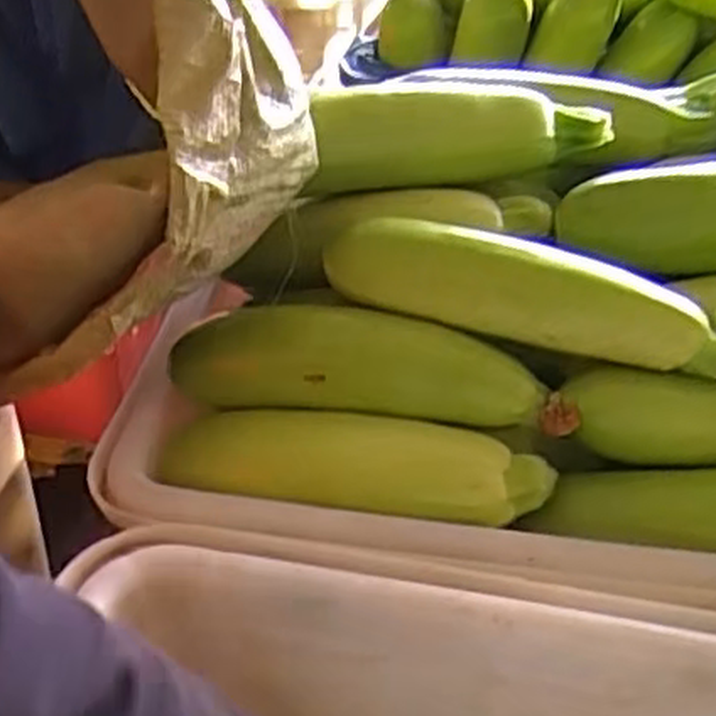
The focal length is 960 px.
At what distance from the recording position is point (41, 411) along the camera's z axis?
978mm

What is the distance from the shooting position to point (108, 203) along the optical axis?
44.9 cm

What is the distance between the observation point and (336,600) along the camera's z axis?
1.459ft

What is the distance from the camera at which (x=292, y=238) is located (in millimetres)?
591

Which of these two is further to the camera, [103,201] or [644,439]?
[644,439]

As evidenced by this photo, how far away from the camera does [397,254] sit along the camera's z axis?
1.755 feet

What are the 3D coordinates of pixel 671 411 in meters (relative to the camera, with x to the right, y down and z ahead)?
(0.165, 0.029, 0.513)

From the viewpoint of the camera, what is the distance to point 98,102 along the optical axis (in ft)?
1.999

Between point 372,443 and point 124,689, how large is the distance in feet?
0.762

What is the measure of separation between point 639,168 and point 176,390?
1.005 ft

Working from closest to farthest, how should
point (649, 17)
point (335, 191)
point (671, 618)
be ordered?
point (671, 618)
point (335, 191)
point (649, 17)

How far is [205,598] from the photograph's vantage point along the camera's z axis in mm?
455

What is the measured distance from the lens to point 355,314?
0.537 m

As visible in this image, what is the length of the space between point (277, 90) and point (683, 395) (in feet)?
0.874

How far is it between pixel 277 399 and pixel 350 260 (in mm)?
88

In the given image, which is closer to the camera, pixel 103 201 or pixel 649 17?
pixel 103 201

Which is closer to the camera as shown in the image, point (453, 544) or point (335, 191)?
point (453, 544)

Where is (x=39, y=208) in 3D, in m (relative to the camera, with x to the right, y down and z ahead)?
(-0.151, -0.071, 0.452)

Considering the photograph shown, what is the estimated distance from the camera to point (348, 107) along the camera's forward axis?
57.8 cm

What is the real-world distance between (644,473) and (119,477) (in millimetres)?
288

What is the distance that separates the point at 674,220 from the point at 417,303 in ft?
0.532

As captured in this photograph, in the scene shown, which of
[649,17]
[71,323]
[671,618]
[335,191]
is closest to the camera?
[671,618]

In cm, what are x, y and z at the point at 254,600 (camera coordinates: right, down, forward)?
(-5.0, 11.6, 45.2)
